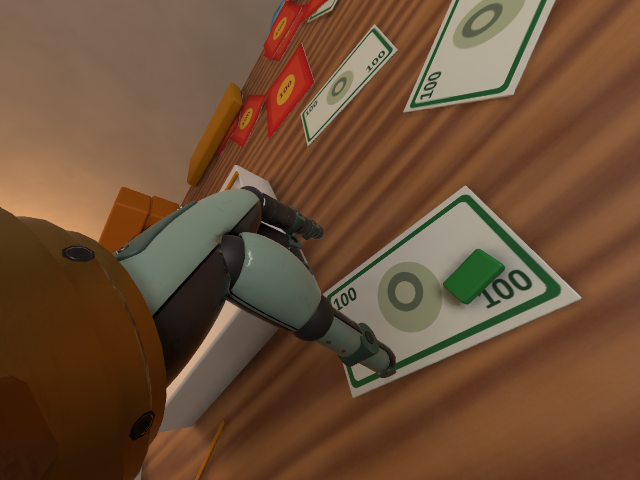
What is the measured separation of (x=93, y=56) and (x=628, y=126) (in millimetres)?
1987

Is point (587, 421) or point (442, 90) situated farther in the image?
point (442, 90)

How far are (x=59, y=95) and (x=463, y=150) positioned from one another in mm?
2001

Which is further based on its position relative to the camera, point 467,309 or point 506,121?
point 506,121

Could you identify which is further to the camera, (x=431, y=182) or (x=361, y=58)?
(x=361, y=58)

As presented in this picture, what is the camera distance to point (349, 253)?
1.111 feet

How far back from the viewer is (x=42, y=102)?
1.315 metres

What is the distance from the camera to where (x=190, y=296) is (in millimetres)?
58

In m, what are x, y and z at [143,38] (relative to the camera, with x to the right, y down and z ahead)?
(-0.938, -1.071, 1.305)

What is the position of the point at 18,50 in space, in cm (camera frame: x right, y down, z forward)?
(-144.9, -91.1, 118.0)

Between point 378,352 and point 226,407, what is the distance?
45.9 centimetres

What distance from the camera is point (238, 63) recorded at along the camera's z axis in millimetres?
1515

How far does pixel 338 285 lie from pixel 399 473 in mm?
190

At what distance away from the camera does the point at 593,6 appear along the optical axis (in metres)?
0.217

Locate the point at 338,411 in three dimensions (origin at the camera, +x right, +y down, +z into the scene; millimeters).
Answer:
(21, 194, 278)

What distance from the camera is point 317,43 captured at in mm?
643

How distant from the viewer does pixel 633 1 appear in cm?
19.8

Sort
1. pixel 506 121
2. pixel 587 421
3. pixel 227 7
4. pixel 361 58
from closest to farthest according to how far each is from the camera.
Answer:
pixel 587 421 < pixel 506 121 < pixel 361 58 < pixel 227 7

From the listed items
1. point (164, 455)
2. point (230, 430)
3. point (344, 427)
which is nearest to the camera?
point (344, 427)

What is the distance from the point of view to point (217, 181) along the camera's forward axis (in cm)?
94.3

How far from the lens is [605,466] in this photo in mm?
143

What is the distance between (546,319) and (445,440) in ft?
0.410

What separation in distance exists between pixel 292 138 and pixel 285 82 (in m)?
0.266
